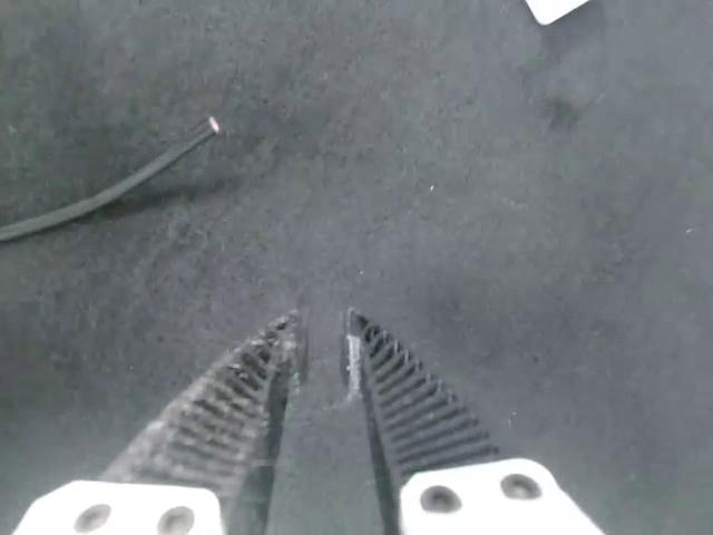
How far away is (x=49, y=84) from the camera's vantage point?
171 millimetres

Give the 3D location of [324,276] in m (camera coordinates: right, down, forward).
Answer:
(-0.010, 0.006, 0.190)

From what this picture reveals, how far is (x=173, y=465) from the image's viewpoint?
0.082 metres

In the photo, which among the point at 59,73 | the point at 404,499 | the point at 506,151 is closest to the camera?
the point at 404,499

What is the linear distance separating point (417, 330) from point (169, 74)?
12.9 centimetres

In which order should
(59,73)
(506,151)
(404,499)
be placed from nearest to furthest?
(404,499), (59,73), (506,151)

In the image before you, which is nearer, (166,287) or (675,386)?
(166,287)

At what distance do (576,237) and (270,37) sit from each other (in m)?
0.140

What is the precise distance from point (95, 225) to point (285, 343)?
102mm

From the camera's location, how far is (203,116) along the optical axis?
0.178 meters

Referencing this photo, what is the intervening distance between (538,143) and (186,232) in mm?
137

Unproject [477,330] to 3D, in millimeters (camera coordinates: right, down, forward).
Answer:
(51, 28, 201)

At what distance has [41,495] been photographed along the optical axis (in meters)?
0.183

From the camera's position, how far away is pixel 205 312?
185mm

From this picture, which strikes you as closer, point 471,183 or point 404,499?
point 404,499

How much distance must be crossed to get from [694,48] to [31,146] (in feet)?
0.826

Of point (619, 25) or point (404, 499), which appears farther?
point (619, 25)

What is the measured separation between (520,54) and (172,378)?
7.00 inches

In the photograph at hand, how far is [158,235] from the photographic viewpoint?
180 mm

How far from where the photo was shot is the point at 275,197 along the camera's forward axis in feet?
0.605

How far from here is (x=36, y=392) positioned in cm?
17.9

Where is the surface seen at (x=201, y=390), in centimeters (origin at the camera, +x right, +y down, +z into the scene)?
(-2.9, 2.5, 9.9)

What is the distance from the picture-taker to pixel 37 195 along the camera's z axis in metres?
0.173
